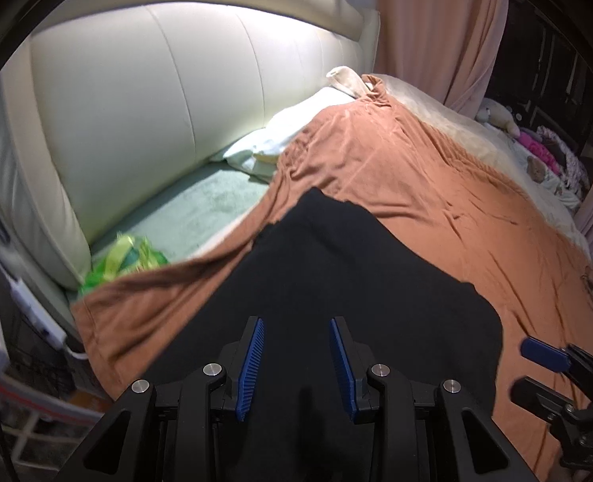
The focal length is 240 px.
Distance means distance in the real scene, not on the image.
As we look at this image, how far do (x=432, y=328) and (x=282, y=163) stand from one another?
361 mm

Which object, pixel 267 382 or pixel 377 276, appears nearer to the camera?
pixel 267 382

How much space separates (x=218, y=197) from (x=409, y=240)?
1.177 ft

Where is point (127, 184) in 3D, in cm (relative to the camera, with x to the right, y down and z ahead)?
(-26.7, -9.5, 31.4)

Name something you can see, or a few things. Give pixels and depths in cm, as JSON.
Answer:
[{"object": "pillow", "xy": [288, 135], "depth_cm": 46.3}, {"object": "bag", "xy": [122, 262], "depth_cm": 25.0}]

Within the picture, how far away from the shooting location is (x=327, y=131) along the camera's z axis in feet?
1.481

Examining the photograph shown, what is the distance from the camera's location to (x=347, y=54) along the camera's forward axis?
33.05 inches

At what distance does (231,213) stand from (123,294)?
23.1 centimetres

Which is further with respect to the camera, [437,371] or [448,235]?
[448,235]

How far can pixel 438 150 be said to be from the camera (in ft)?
2.358

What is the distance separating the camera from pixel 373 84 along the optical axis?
657 mm

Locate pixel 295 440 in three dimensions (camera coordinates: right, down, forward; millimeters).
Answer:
(0, 125, 117)

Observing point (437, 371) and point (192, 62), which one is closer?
point (437, 371)

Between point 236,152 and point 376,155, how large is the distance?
11.49 inches

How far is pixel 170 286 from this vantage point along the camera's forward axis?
255mm

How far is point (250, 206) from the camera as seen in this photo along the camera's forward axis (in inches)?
16.93

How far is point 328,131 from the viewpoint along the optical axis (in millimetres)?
452

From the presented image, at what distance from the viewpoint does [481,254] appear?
1.374 ft
